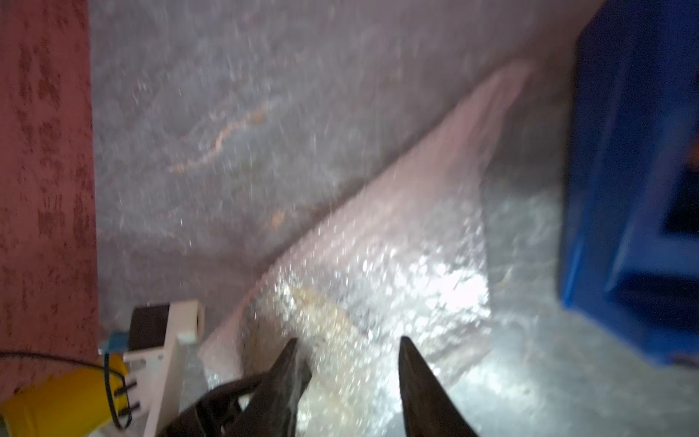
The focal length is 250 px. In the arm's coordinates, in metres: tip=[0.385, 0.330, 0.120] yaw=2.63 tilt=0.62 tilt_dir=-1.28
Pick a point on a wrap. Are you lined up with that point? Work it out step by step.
Wrap: pixel (397, 265)
Going straight down, the gripper lands at: (410, 279)
Error right in the picture: about -0.011 m
Error up in the picture: about 0.009 m
Picture right, in the arm's axes = (cos(yaw), sin(yaw)) = (cos(2.63), sin(2.63)) = (-0.872, 0.490)
Picture up, in the arm's axes = (-sin(yaw), cos(yaw)) = (-0.490, -0.872)
Move = error right * picture right + error up * picture up = -0.011 * (-0.872, 0.490) + 0.009 * (-0.490, -0.872) = (0.005, -0.013) m
Target = tip + move = (0.385, 0.330) + (0.005, -0.013) = (0.390, 0.317) m
Length of the move = sqrt(0.005^2 + (-0.013)^2) = 0.014 m
Lined up (within 0.02 m)? 0.014 < 0.02, so yes
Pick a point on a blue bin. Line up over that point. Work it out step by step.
Blue bin: pixel (635, 151)
Going straight down, the gripper lands at: (410, 279)
Error right in the picture: about 0.097 m
Error up in the picture: about 0.075 m
Picture right, in the arm's axes = (cos(yaw), sin(yaw)) = (cos(2.63), sin(2.63)) = (-0.872, 0.490)
Picture up, in the arm's axes = (-sin(yaw), cos(yaw)) = (-0.490, -0.872)
Move = error right * picture right + error up * picture up = 0.097 * (-0.872, 0.490) + 0.075 * (-0.490, -0.872) = (-0.121, -0.018) m
Target = tip + move = (0.385, 0.330) + (-0.121, -0.018) = (0.264, 0.312) m
Length of the move = sqrt((-0.121)^2 + (-0.018)^2) = 0.122 m
Lined up before the move (within 0.02 m)? 0.122 >= 0.02, so no
